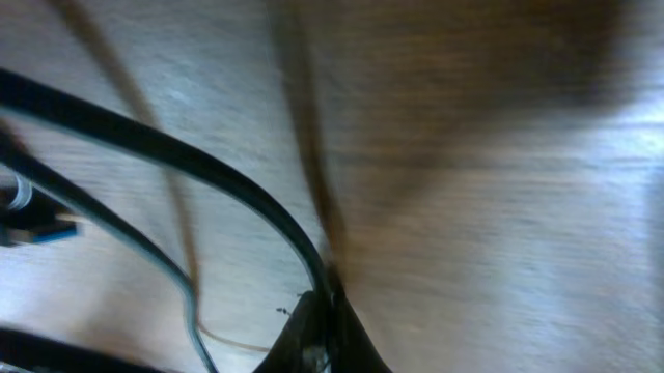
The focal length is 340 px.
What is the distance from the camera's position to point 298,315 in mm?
76

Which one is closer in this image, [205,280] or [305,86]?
[305,86]

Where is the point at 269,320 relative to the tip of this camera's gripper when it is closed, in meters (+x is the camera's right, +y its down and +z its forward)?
(-0.022, 0.016, 0.030)

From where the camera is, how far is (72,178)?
0.090m

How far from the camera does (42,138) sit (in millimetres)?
79

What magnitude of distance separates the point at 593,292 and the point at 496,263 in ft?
0.063

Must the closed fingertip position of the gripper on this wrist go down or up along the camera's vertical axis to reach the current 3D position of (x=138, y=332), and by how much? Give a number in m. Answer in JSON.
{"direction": "down", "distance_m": 0.055}

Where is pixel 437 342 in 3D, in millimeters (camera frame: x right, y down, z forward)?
(32, 47, 99)

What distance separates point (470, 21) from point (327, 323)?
2.79 inches

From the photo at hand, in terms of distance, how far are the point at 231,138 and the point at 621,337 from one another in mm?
92

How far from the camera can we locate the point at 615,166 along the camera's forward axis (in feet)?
0.148

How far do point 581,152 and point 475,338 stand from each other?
65 mm

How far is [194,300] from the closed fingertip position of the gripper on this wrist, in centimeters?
6.6

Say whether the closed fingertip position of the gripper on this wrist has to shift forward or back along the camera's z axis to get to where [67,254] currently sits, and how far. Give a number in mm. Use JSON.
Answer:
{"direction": "forward", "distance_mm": 40}

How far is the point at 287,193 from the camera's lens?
6.9 cm

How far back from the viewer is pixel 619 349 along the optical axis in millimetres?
76

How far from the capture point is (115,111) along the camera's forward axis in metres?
0.065

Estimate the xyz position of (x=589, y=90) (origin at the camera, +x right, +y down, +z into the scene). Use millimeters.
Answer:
(31, -11, 40)

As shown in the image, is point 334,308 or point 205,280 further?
point 205,280

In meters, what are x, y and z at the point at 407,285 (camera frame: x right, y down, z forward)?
(0.019, 0.024, 0.081)

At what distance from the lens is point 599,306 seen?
67 millimetres

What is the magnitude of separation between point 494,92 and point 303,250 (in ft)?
0.170

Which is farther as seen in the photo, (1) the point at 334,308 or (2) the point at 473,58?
(1) the point at 334,308

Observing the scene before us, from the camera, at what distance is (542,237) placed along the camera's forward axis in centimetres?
5.8

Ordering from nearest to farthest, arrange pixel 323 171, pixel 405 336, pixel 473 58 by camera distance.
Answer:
pixel 473 58, pixel 323 171, pixel 405 336

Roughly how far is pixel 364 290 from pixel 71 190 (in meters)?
0.086

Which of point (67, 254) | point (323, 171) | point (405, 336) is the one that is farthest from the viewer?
point (67, 254)
